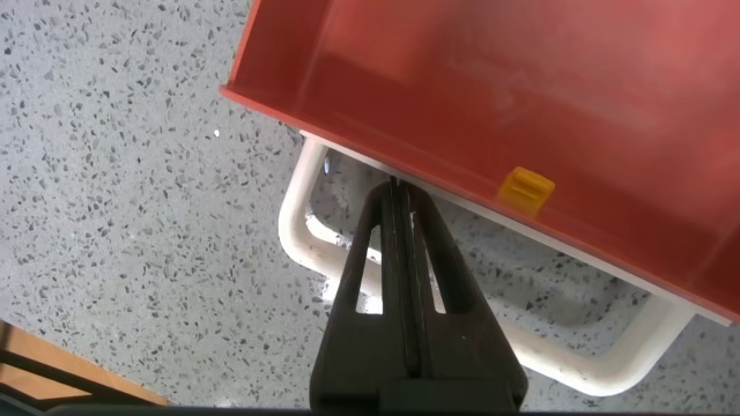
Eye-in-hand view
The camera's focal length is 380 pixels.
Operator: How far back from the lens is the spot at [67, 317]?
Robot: Approximately 8.0 in.
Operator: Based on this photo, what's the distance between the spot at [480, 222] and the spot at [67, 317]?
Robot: Approximately 8.8 in.
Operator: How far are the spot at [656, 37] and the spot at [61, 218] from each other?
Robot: Approximately 11.1 in.
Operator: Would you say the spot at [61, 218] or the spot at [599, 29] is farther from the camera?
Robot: The spot at [61, 218].
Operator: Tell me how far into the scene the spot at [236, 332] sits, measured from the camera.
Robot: Approximately 7.7 in.
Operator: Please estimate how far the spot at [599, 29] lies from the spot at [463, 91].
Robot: Approximately 2.2 in.
